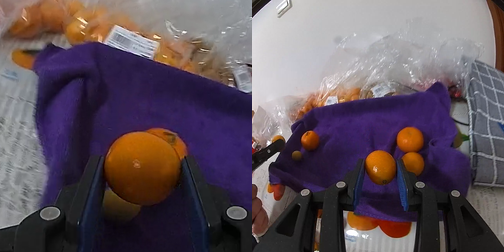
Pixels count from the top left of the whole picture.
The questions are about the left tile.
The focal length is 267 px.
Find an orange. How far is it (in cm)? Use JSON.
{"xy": [142, 167], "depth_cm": 10.5}
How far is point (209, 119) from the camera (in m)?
0.285
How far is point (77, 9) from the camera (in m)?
0.305
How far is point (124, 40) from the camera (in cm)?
30.2
